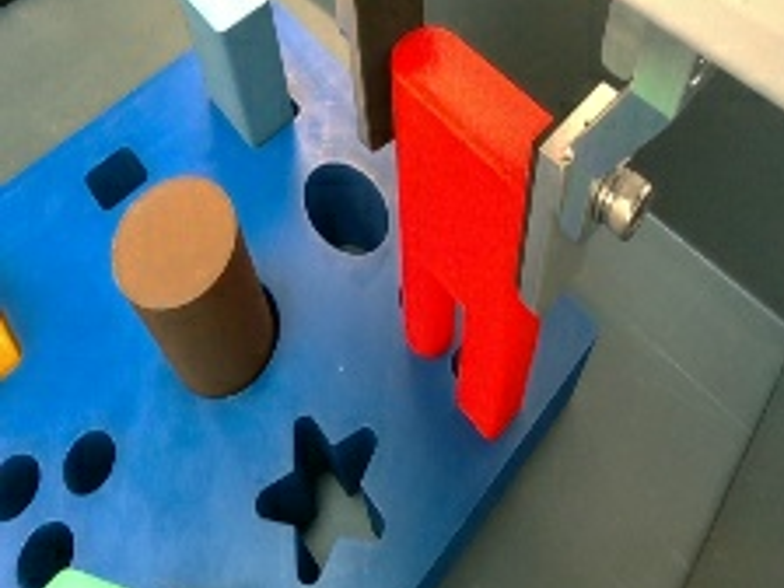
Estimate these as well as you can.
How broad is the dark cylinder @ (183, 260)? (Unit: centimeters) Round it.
Roughly 4 centimeters
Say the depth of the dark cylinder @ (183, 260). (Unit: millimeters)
Roughly 175 millimeters
